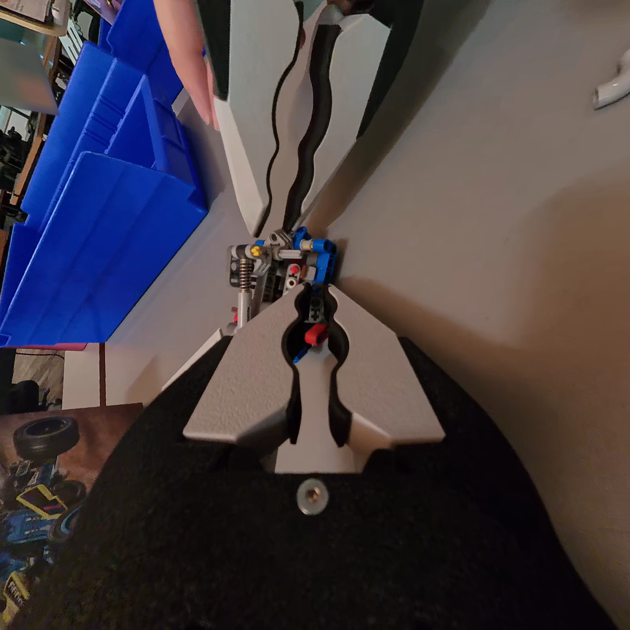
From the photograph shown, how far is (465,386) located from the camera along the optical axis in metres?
0.117

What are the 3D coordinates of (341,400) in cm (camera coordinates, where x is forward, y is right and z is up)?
(7.3, 0.7, -2.4)

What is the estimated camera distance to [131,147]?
0.356m

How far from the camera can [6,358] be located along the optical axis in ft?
4.462

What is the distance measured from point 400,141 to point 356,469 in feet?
0.617

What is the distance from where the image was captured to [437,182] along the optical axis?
14.0 cm

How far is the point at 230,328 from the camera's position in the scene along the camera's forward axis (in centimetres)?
16.5

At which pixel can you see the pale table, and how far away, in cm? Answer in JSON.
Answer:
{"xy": [477, 204], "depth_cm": 12.7}

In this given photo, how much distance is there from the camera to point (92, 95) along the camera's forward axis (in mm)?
308

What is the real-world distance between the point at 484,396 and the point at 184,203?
0.913 ft

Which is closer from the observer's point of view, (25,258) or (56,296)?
(56,296)

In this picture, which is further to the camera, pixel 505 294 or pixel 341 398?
pixel 505 294

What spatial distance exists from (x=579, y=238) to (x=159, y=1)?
19.5 centimetres

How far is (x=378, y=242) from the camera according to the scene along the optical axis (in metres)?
0.155

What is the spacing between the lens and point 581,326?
9.9 centimetres

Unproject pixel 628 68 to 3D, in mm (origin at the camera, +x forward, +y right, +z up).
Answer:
(98, 117, 92)

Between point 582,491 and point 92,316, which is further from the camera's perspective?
point 92,316

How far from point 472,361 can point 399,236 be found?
7.5 cm
